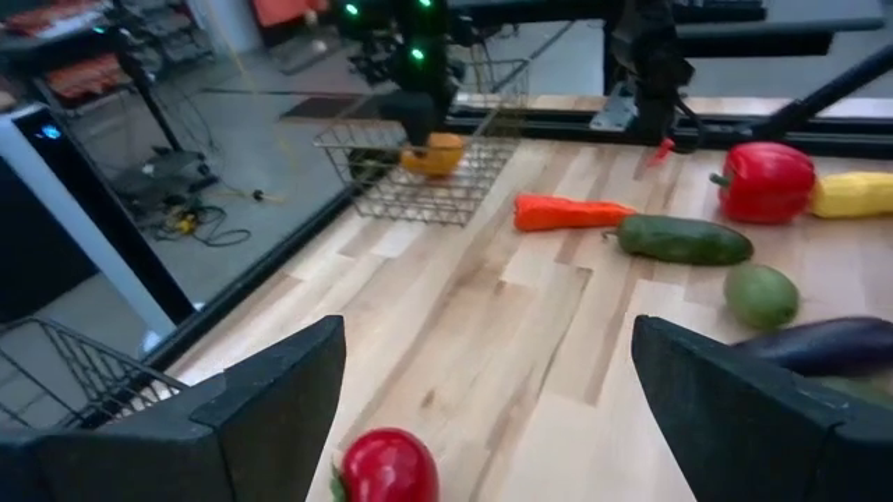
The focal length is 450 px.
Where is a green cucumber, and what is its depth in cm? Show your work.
Pixel: (671, 239)
Endpoints: (681, 262), (686, 219)
Apparent size = √((686 - 681)² + (262 - 219)²) = 43 px
Real size ≈ 4.4 cm
Depth = focal length × real size / apparent size = 450 × 4.4 / 43 = 46.0 cm
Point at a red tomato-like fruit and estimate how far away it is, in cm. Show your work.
Pixel: (388, 469)
Endpoints: (342, 465), (434, 465)
Apparent size = 434 - 342 = 92 px
Real size ≈ 5.7 cm
Depth = focal length × real size / apparent size = 450 × 5.7 / 92 = 27.9 cm
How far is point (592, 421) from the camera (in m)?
0.337
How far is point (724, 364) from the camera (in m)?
0.077
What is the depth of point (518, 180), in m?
0.629
